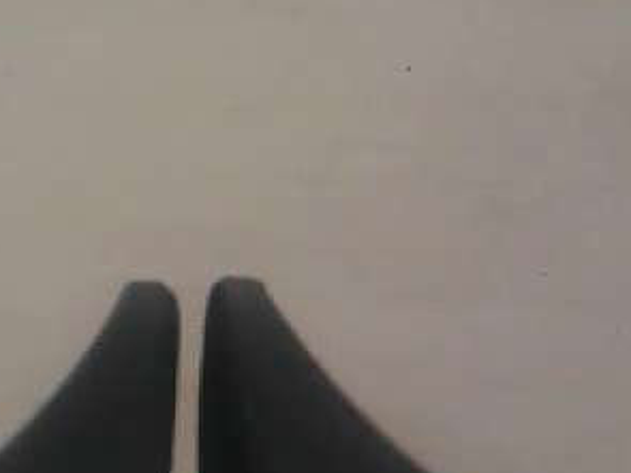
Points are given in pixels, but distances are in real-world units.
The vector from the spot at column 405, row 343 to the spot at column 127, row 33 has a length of 281 millimeters.
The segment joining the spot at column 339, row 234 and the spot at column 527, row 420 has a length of 110 millimeters.
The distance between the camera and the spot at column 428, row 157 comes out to 460 millimeters.
